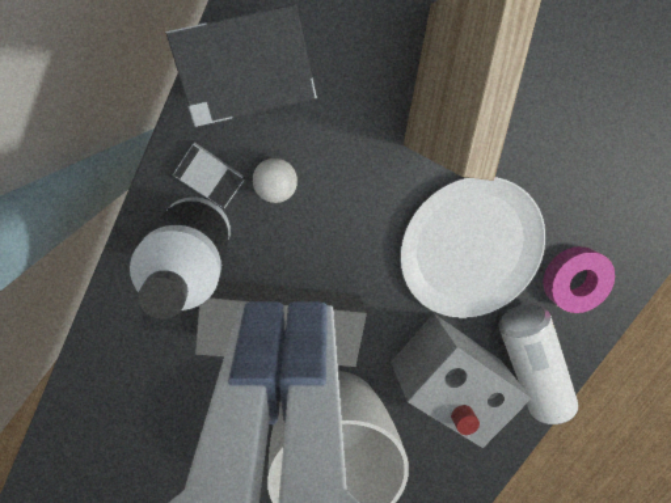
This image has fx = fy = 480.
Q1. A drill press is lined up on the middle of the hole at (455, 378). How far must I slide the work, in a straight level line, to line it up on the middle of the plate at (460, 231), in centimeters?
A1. 11.4 centimetres.

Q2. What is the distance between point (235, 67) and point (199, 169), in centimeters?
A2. 19.7 centimetres.

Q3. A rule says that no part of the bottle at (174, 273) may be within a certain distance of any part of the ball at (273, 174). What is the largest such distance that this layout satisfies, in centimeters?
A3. 4.0 centimetres.

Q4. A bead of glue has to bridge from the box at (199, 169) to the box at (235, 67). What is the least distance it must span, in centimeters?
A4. 4.2 centimetres.

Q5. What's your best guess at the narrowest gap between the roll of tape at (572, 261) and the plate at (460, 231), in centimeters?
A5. 1.9 centimetres.

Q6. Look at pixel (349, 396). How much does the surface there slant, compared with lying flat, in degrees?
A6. 85 deg.

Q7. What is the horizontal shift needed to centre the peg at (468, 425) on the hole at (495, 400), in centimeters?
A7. 3.7 centimetres.

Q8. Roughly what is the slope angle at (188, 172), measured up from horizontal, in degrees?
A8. 0 deg.

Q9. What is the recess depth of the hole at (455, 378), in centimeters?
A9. 2.2 centimetres.

